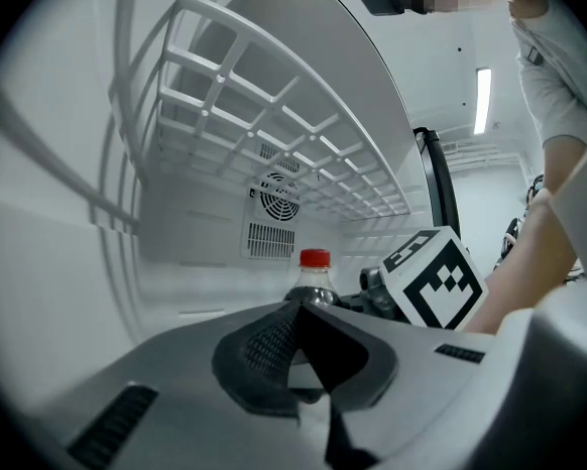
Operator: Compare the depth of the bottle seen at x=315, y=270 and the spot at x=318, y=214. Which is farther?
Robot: The spot at x=318, y=214.
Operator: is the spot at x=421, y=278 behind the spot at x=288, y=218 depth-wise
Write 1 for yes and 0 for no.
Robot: 0
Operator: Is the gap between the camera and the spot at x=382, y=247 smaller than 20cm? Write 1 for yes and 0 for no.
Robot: 0
